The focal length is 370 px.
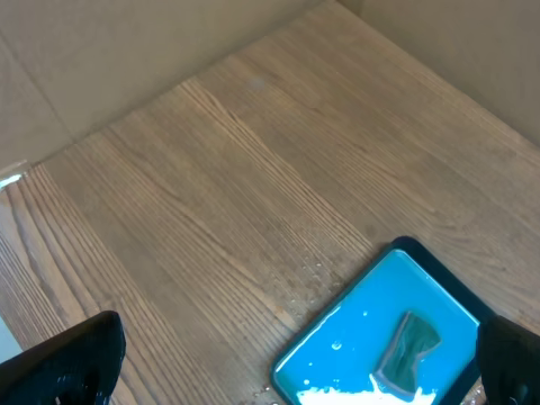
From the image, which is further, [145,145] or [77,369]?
[145,145]

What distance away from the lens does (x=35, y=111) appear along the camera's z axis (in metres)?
0.525

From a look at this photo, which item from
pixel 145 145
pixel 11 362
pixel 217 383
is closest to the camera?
pixel 11 362

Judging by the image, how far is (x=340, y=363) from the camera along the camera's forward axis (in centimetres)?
45.1

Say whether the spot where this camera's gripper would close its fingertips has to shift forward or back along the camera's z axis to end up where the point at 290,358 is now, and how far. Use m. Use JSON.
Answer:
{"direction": "forward", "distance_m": 0.359}

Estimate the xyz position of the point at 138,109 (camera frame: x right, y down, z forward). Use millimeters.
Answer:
(-218, -156, 633)

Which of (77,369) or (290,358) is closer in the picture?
(77,369)

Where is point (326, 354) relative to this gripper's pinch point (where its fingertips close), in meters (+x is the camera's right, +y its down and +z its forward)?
(0.065, 0.159, 0.361)

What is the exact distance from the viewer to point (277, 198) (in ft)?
1.840

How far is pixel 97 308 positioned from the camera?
485 millimetres

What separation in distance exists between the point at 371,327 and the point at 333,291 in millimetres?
68

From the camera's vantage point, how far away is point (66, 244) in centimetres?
52.4

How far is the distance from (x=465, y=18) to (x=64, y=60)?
0.625 meters

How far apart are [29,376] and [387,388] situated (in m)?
0.461

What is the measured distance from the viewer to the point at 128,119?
0.623 m

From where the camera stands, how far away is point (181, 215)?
54.6 centimetres

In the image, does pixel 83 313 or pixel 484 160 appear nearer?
pixel 83 313

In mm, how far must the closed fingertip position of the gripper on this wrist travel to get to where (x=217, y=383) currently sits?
402

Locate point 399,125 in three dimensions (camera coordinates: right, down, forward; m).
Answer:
(0.231, -0.137, 0.630)

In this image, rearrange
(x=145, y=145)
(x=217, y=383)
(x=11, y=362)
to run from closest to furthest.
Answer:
(x=11, y=362) < (x=217, y=383) < (x=145, y=145)

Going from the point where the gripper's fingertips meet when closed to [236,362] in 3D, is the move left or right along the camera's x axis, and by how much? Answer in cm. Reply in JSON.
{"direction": "left", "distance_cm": 4.8}

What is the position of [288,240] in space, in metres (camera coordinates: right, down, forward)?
(0.028, 0.055, 0.531)

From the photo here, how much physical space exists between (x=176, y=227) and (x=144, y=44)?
0.281m

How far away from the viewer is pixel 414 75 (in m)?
0.686

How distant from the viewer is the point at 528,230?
0.542 m

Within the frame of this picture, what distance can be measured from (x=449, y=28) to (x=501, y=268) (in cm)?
42.8

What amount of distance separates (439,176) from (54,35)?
1.908 ft
